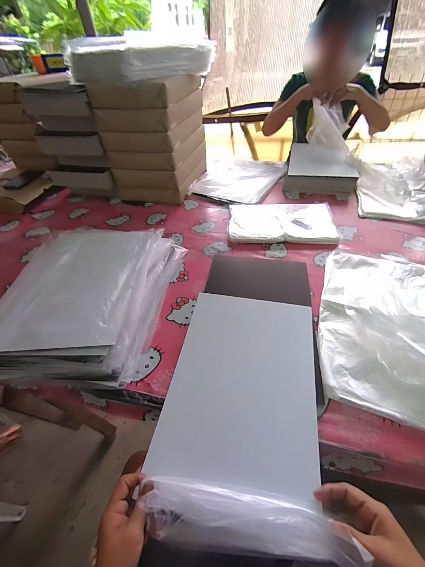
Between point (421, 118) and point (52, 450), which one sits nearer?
point (52, 450)

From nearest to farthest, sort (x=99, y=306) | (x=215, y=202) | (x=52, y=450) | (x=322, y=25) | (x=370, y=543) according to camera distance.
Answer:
(x=370, y=543), (x=99, y=306), (x=215, y=202), (x=322, y=25), (x=52, y=450)

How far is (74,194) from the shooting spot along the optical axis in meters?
1.101

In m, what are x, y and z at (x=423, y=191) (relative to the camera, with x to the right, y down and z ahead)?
(0.784, -0.343, 0.943)

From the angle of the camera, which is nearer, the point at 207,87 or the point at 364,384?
the point at 364,384

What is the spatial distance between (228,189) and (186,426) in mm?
870

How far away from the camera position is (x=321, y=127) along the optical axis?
1.092 meters

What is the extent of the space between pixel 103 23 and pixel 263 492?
8.700 feet

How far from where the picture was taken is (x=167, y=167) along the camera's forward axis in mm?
902

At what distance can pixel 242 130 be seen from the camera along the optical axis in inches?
68.06

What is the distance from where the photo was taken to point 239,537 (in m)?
0.307

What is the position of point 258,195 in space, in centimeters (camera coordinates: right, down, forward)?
(17.4, -33.4, 96.1)

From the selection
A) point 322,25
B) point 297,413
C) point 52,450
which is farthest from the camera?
point 52,450

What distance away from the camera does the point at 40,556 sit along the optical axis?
954mm

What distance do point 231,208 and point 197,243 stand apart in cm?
21.1

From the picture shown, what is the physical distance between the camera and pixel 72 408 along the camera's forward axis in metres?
1.017

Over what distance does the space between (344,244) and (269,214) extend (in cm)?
24.8

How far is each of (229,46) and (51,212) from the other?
144.7cm

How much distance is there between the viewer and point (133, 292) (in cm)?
55.3

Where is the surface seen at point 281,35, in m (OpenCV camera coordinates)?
(0.397, -1.427, 1.459)

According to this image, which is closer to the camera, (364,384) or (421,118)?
(364,384)

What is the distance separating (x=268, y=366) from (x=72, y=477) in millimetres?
1142

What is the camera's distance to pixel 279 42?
147.8 centimetres
